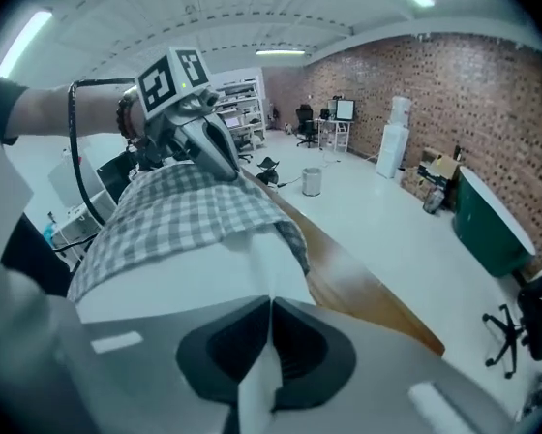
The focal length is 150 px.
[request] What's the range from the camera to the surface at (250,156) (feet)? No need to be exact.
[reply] About 11 feet.
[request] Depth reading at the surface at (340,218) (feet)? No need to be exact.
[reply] It's 5 feet away.
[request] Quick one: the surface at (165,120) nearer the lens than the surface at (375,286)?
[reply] Yes.
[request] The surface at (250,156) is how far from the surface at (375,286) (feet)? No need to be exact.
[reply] ~12 feet
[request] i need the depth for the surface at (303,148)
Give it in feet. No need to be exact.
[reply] I'd estimate 11 feet.
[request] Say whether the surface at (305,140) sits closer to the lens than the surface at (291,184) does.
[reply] No.
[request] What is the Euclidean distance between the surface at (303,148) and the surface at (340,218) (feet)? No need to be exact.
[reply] 9 feet
